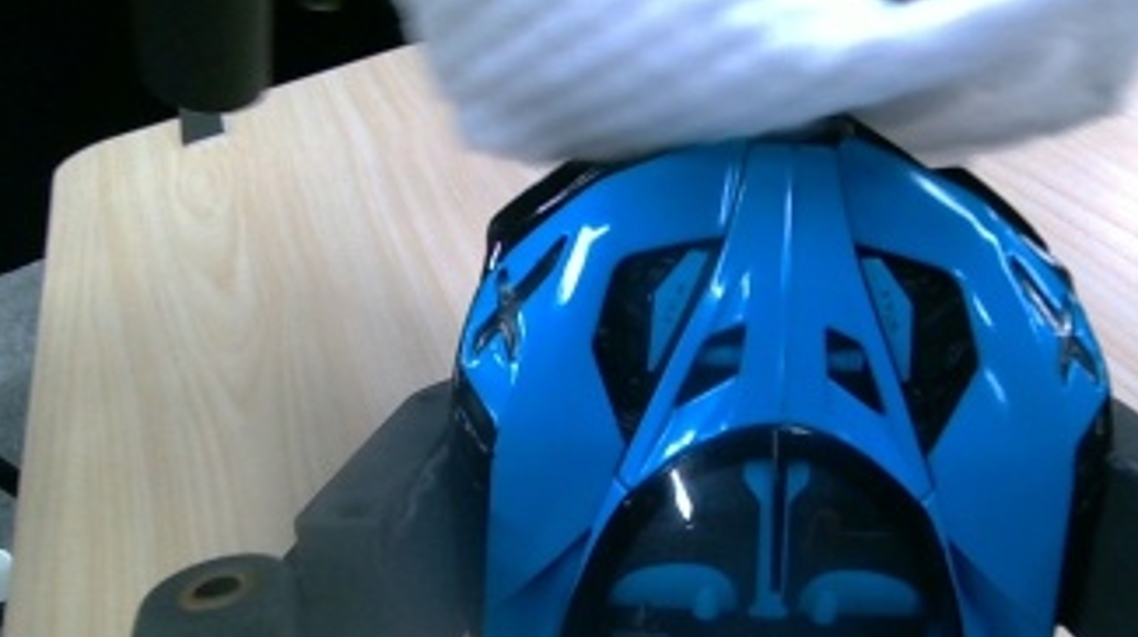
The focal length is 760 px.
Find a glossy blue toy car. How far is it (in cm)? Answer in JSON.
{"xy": [782, 390], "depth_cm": 6.7}
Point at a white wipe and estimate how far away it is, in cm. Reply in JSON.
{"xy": [607, 54], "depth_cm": 8.2}
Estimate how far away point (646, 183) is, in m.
0.07
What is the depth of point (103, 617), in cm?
21.0
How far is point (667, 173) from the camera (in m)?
0.07
